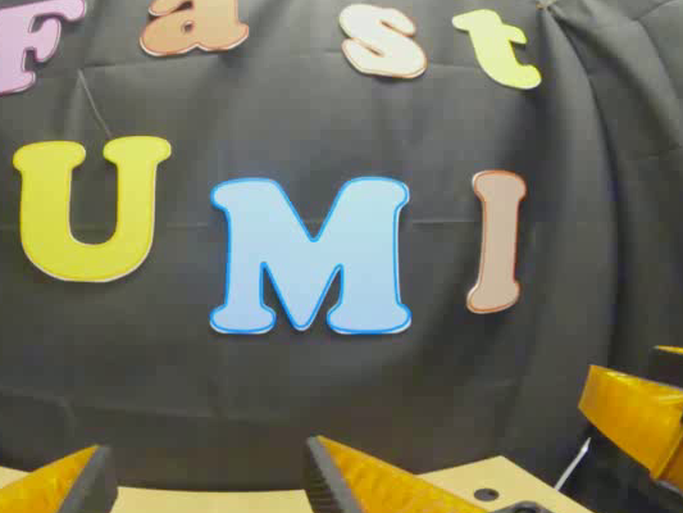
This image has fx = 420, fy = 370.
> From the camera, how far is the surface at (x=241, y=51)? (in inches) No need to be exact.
Approximately 25 inches
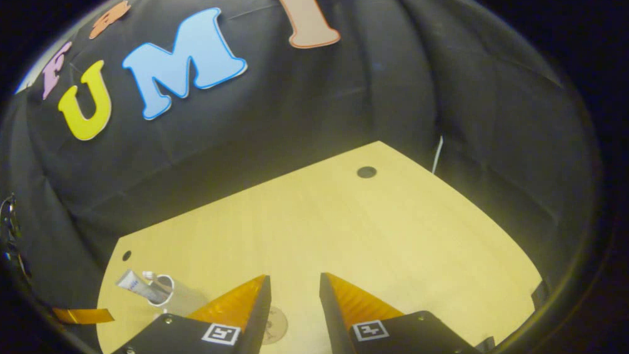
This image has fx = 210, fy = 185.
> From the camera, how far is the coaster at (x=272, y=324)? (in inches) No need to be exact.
Approximately 10 inches
